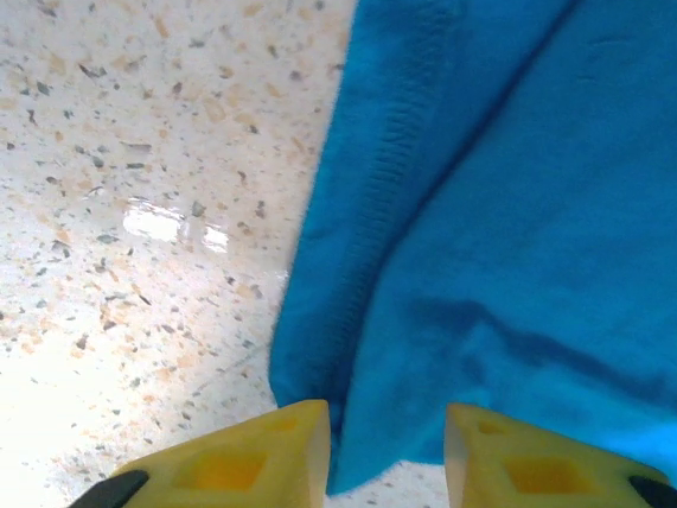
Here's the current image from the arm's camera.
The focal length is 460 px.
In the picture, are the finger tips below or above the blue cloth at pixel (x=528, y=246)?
below
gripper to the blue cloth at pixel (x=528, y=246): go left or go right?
right
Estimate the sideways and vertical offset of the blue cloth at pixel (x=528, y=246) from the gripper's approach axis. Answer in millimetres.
36 right; 21 up
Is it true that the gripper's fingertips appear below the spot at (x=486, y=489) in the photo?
no
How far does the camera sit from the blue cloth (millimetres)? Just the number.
119
